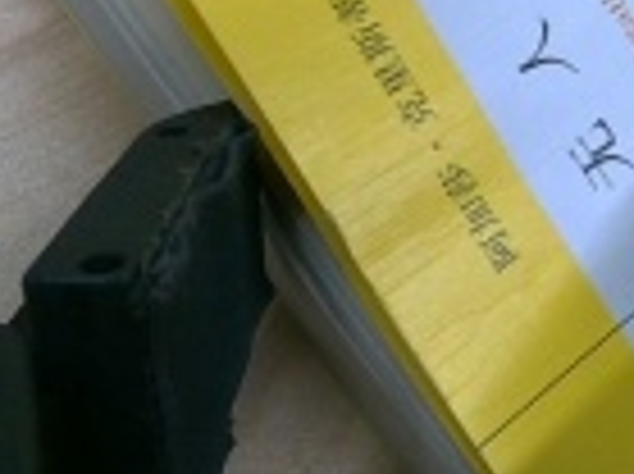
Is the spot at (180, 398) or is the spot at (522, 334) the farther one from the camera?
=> the spot at (522, 334)
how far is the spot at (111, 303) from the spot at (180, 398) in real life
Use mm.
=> ~11 millimeters
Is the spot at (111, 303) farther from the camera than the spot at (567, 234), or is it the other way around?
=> the spot at (567, 234)
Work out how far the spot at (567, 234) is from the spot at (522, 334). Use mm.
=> ~13 millimeters
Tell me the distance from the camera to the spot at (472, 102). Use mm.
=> ~105 millimeters
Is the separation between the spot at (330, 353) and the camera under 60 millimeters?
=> no
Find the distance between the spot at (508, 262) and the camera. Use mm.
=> ~103 millimeters
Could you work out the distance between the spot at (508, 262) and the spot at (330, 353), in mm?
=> ~25 millimeters
